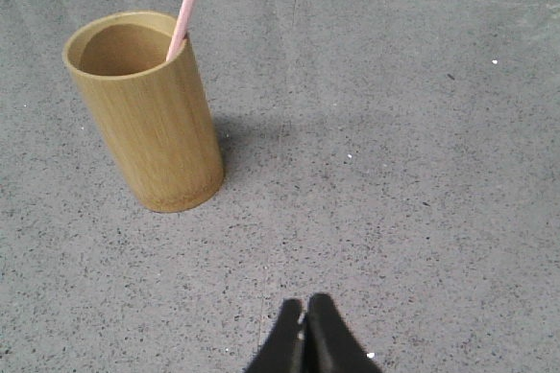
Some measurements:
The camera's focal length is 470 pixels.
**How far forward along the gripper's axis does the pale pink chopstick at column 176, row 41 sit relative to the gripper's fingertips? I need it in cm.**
I'd say 22 cm.

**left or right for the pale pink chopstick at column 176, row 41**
Should be left.

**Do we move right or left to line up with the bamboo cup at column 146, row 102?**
left

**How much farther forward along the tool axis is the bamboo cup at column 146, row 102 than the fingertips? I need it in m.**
The bamboo cup at column 146, row 102 is 0.20 m ahead.

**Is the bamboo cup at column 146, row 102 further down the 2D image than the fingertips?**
No.

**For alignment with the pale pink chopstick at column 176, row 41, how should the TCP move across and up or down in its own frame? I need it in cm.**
Move 9 cm left and 6 cm up.

